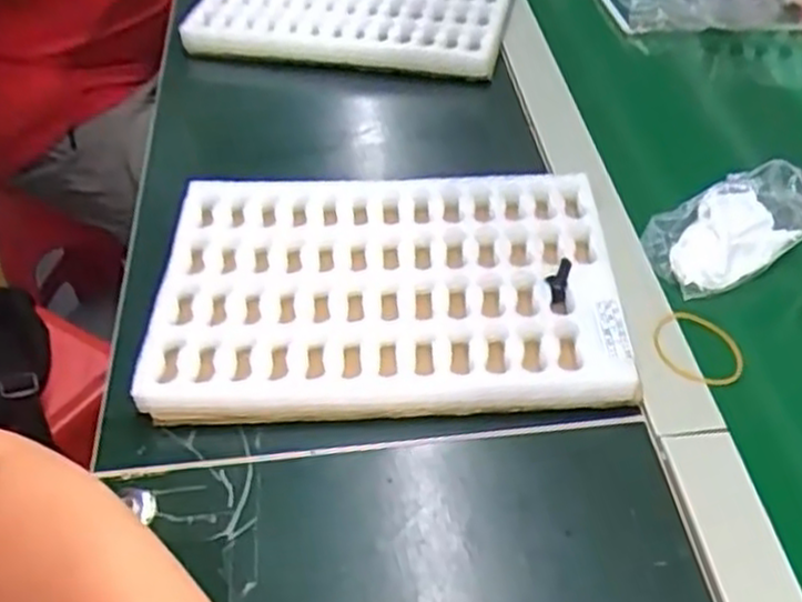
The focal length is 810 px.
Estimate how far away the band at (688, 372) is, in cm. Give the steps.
Endpoints: (654, 328), (743, 373)
Actual size ≈ 6.0 cm
Size in pixels = √((743 - 654)² + (373 - 328)²) = 100 px
Distance from the camera = focal length × actual size / size in pixels = 810 × 6.0 / 100 = 48.6 cm
